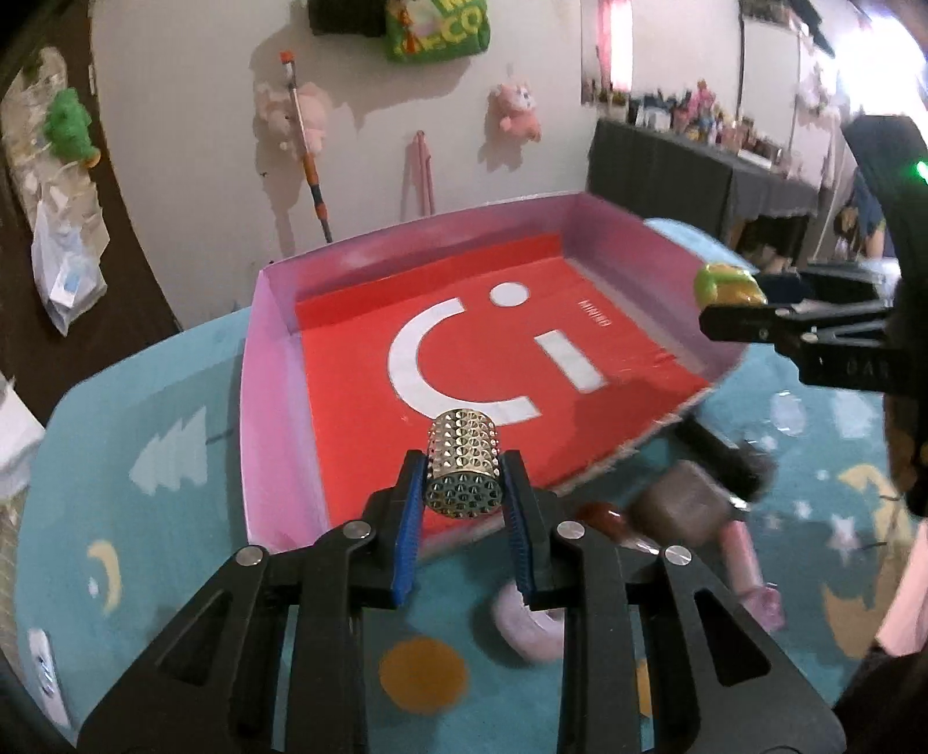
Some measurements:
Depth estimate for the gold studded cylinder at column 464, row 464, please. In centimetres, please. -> Roughly 10.5 centimetres from the viewpoint.
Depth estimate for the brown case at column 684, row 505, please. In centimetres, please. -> Roughly 14.7 centimetres from the viewpoint.
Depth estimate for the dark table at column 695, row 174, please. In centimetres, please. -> Roughly 85.4 centimetres from the viewpoint.
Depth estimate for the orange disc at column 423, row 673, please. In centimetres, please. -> Roughly 10.8 centimetres from the viewpoint.
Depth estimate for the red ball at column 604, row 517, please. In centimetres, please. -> Roughly 14.7 centimetres from the viewpoint.
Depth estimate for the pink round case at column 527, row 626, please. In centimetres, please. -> Roughly 11.6 centimetres from the viewpoint.
